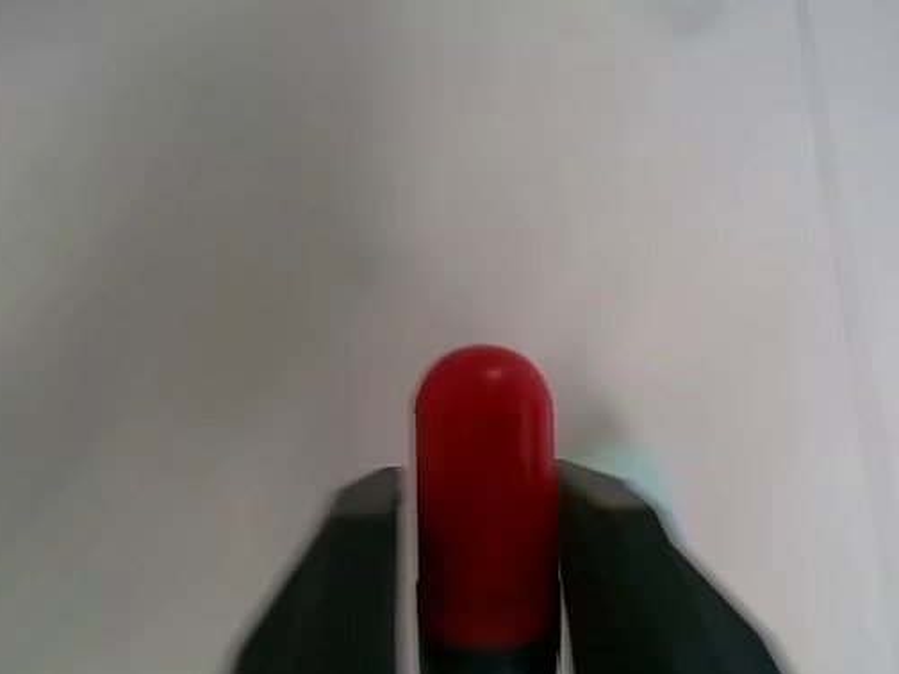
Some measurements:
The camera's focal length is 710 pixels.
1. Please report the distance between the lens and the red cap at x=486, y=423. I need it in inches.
Close to 3.2 inches.
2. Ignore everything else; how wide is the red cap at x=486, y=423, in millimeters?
Best guess: 17 millimeters.
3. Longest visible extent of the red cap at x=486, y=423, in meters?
Approximately 0.037 meters.
